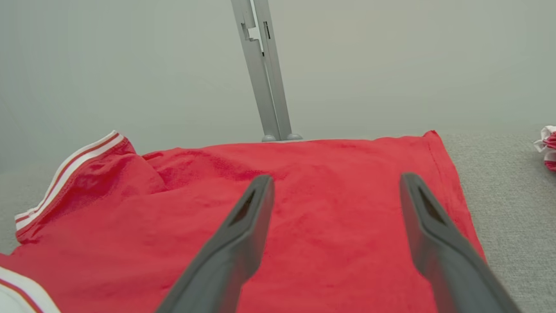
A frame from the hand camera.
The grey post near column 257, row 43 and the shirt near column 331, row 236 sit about 21.8 inches from each other.
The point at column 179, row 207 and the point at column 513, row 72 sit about 27.0 inches from each other.
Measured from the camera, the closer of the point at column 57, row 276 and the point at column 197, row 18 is the point at column 57, row 276.
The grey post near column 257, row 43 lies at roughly 27.9 inches from the camera.
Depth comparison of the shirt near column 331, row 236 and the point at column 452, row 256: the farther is the shirt near column 331, row 236.
